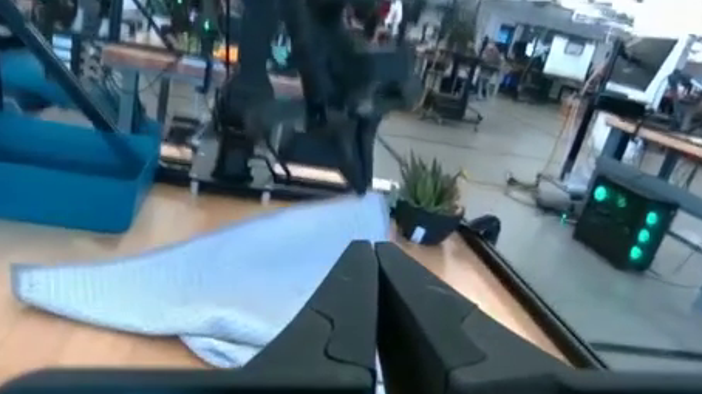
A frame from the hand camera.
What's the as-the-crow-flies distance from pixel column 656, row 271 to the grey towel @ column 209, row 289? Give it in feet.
12.0 ft
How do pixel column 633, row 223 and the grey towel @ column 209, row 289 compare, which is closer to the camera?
The grey towel @ column 209, row 289
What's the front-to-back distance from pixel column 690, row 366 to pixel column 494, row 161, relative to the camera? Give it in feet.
7.5 ft
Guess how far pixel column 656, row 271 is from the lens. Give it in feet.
11.3 ft
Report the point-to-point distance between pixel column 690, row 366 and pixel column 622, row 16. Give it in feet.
11.3 ft
